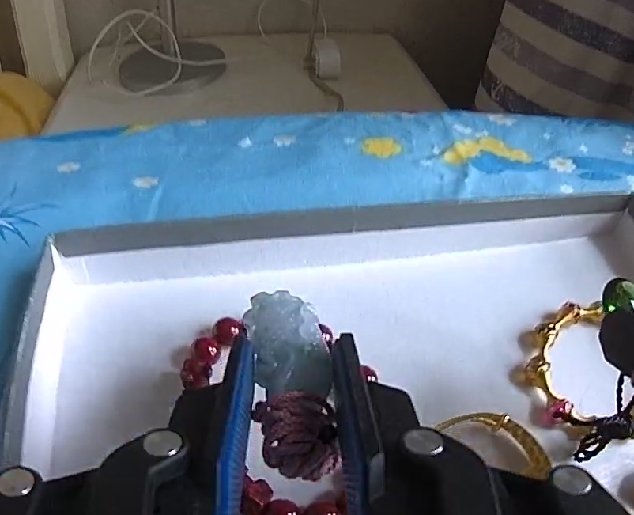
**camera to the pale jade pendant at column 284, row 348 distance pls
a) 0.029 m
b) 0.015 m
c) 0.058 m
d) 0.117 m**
d) 0.117 m

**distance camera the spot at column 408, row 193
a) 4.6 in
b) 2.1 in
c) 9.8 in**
c) 9.8 in

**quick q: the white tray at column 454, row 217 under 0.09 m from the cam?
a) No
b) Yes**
a) No

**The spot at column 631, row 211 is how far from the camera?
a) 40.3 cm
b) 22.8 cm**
b) 22.8 cm

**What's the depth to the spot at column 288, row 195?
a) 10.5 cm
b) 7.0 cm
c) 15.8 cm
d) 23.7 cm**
d) 23.7 cm

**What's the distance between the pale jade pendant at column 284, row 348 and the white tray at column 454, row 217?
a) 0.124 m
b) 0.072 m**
a) 0.124 m

